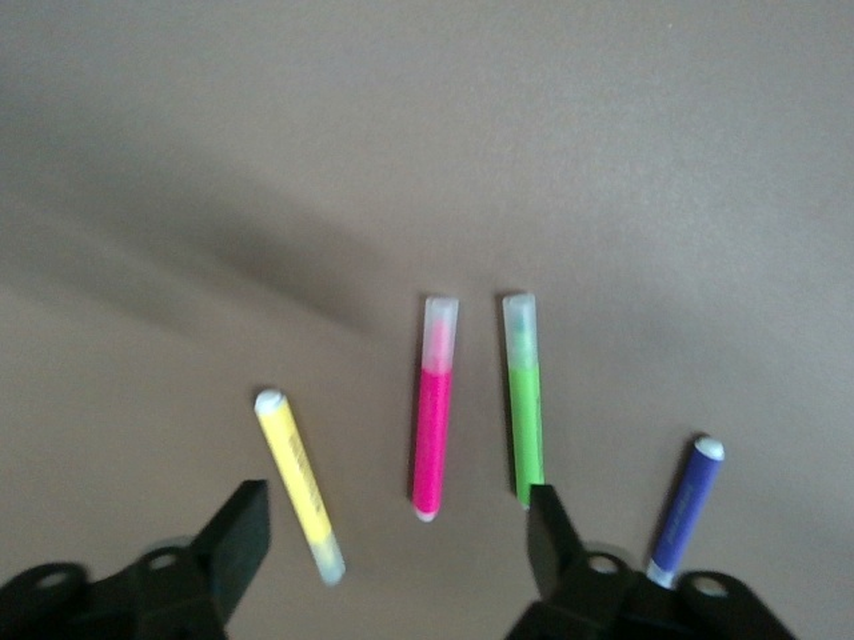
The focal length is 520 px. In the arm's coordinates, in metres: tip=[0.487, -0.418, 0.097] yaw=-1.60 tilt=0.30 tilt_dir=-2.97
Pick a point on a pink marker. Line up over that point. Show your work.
Pink marker: at (441, 312)
Where the gripper would land: (396, 371)
Gap right in the image ≈ 0.022 m
Gap up in the image ≈ 0.034 m
Image right, in the arm's axes = (cos(yaw), sin(yaw)) = (cos(-1.60), sin(-1.60)) = (-0.029, -1.000)
Image up, in the arm's axes = (-sin(yaw), cos(yaw)) = (1.000, -0.029)
Move = gap right * image right + gap up * image up = 0.022 * (-0.029, -1.000) + 0.034 * (1.000, -0.029) = (0.033, -0.023) m
Target = tip + move = (0.487, -0.418) + (0.033, -0.023) = (0.520, -0.441) m
Length of the move = sqrt(0.033^2 + (-0.023)^2) = 0.040 m
Lined up already (within 0.02 m)? 0.040 >= 0.02, so no
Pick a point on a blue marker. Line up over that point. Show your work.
Blue marker: at (707, 456)
Where the gripper would land: (396, 371)
Gap right in the image ≈ 0.172 m
Gap up in the image ≈ -0.060 m
Image right, in the arm's axes = (cos(yaw), sin(yaw)) = (cos(-1.60), sin(-1.60)) = (-0.029, -1.000)
Image up, in the arm's axes = (-sin(yaw), cos(yaw)) = (1.000, -0.029)
Move = gap right * image right + gap up * image up = 0.172 * (-0.029, -1.000) + (-0.060) * (1.000, -0.029) = (-0.065, -0.170) m
Target = tip + move = (0.487, -0.418) + (-0.065, -0.170) = (0.422, -0.588) m
Length of the move = sqrt((-0.065)^2 + (-0.170)^2) = 0.182 m
Lined up already (within 0.02 m)? 0.182 >= 0.02, so no
